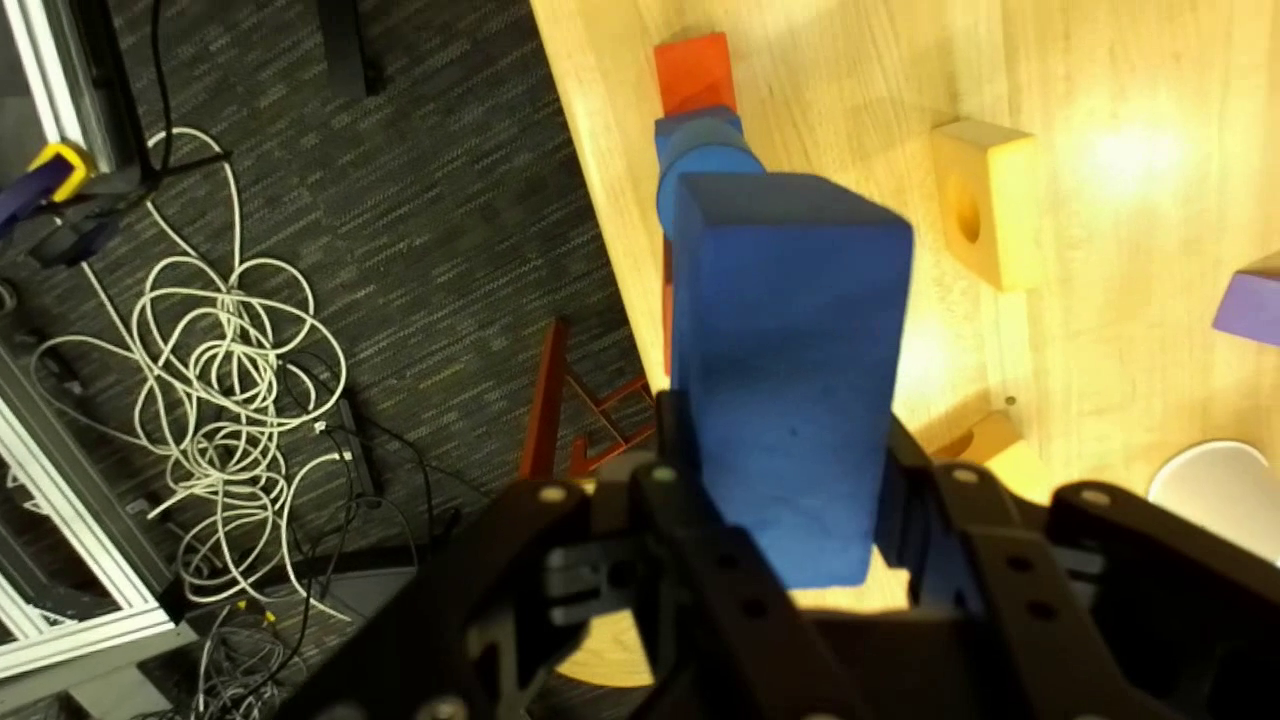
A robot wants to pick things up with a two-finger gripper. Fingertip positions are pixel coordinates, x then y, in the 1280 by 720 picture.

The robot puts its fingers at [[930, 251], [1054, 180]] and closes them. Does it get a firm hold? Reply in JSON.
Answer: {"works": true}

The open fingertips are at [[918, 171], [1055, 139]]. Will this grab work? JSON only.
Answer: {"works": true}

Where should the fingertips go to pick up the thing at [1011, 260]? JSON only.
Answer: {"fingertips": [[927, 224], [1055, 175]]}

